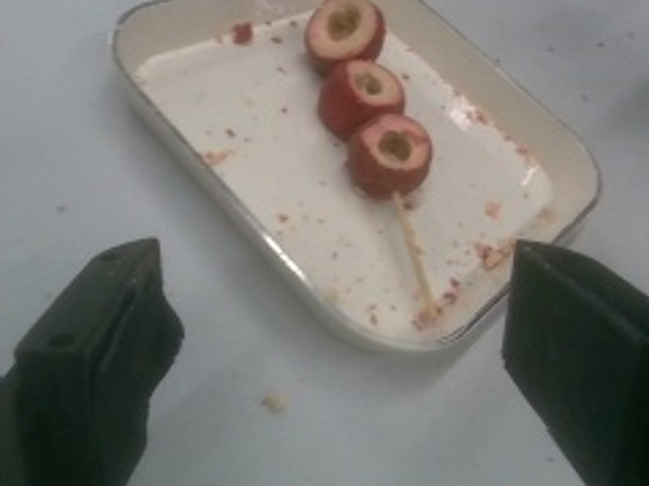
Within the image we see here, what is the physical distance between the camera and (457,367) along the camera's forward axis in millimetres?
183

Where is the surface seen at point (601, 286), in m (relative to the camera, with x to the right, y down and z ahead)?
(0.037, 0.006, 0.081)

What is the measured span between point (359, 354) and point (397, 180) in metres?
0.060

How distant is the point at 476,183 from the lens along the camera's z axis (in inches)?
9.18

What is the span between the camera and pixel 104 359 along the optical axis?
2.77 inches

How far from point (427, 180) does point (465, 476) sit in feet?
0.346

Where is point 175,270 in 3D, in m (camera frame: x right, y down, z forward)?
(-0.043, 0.008, 0.165)

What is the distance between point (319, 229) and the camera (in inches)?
7.49

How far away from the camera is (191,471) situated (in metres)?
0.137

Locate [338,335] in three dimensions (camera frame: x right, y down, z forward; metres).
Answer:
(0.003, 0.026, 0.168)

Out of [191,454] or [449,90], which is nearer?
[191,454]

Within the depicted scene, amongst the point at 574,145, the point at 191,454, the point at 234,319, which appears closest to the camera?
the point at 191,454

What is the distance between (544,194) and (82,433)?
21.8cm

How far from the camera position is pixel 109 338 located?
0.240 feet

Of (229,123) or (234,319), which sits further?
(229,123)

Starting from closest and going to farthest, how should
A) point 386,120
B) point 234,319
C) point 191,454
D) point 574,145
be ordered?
point 191,454, point 234,319, point 386,120, point 574,145

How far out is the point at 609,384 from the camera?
0.241ft

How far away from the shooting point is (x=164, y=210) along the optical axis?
17.6cm

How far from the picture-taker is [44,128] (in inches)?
6.93

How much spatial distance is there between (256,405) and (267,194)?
0.070m

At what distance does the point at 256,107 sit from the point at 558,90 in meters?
0.170

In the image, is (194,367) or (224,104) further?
(224,104)

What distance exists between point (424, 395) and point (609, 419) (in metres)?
0.103
